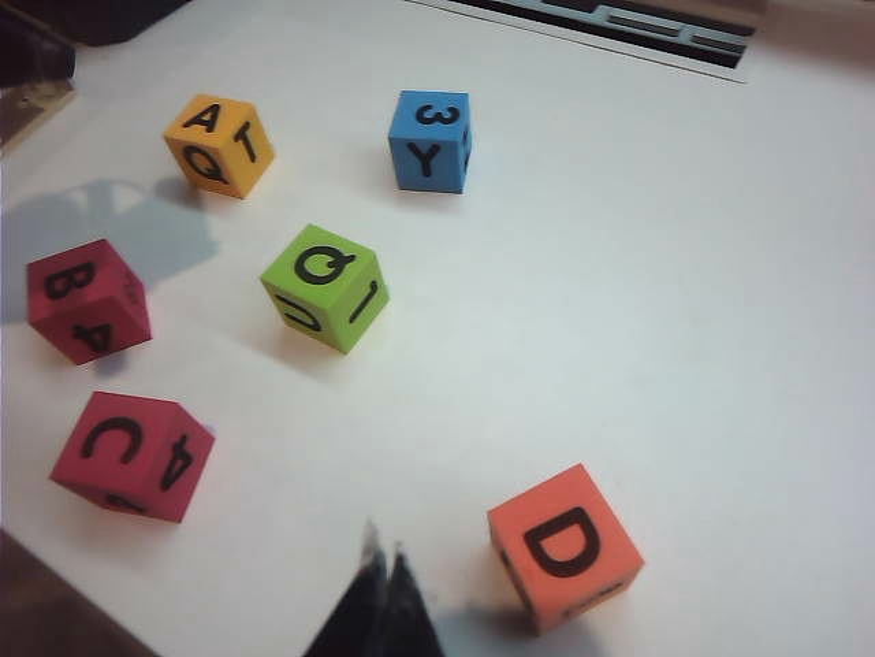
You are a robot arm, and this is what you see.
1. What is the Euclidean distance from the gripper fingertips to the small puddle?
I can't answer that: there isn't a small puddle in the photo.
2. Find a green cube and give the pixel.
(326,288)
